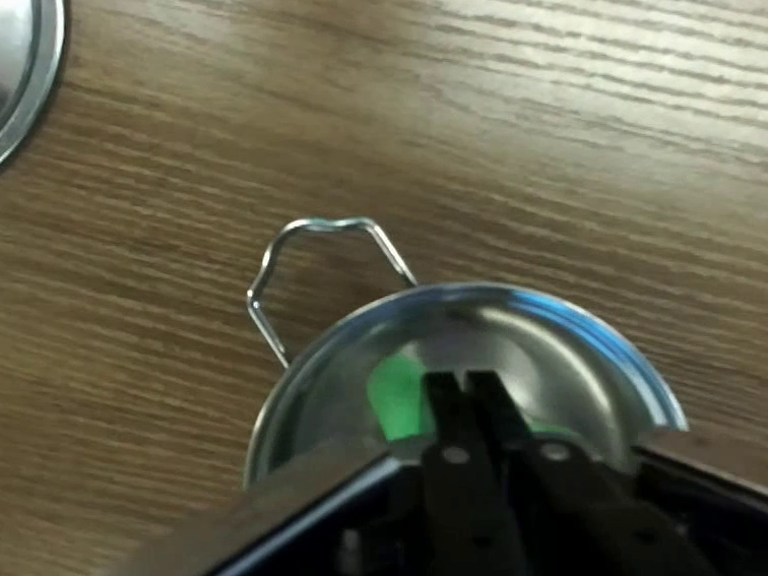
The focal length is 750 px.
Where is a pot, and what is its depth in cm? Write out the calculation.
Position in the image: (473, 325)
Edges: (273, 352), (627, 340)
Apparent span = √((627 - 273)² + (352 - 340)²) = 354 px
Physical span ≈ 8.7 cm
Depth = focal length · physical span / apparent span = 750 · 8.7 / 354 = 18.4 cm
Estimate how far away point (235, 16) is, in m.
0.185
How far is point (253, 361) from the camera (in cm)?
19.7
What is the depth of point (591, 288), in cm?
18.7
